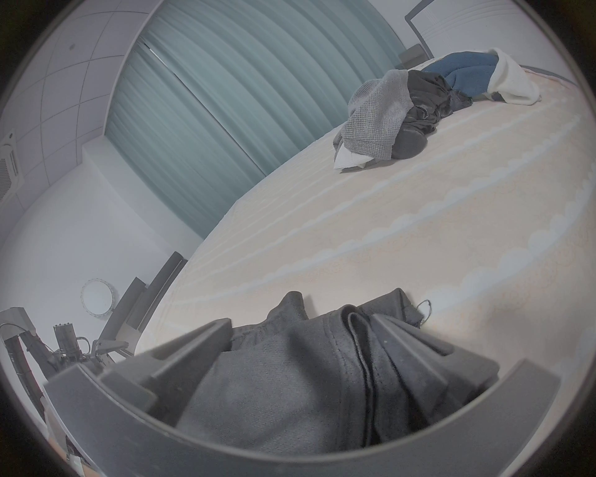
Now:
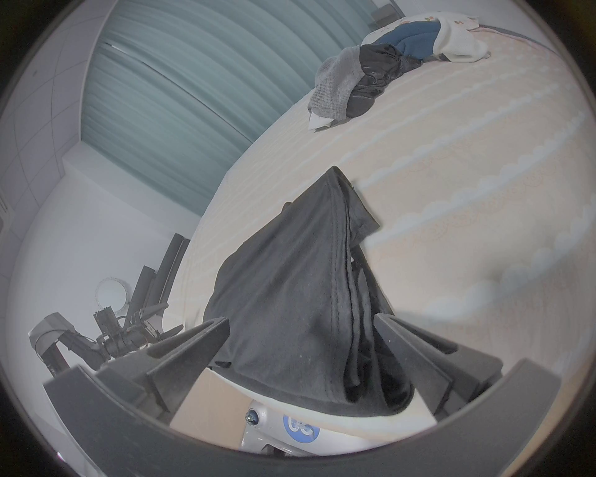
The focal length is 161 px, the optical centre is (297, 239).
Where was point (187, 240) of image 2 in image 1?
[184, 262]
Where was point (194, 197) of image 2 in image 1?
[199, 219]
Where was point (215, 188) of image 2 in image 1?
[222, 214]
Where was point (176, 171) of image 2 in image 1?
[186, 190]
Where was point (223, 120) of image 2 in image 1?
[241, 148]
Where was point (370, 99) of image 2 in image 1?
[422, 137]
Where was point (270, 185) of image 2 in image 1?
[274, 236]
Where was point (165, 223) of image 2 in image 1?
[166, 239]
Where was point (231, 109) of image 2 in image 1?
[250, 138]
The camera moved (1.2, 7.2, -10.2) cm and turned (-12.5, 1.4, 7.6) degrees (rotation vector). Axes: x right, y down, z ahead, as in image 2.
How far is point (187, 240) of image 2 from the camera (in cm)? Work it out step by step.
Match in image 1: (184, 262)
Lens distortion: too large to triangulate
Estimated depth ≈ 219.3 cm
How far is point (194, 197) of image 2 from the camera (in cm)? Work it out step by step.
Match in image 1: (199, 219)
Lens distortion: too large to triangulate
Estimated depth ≈ 208.1 cm
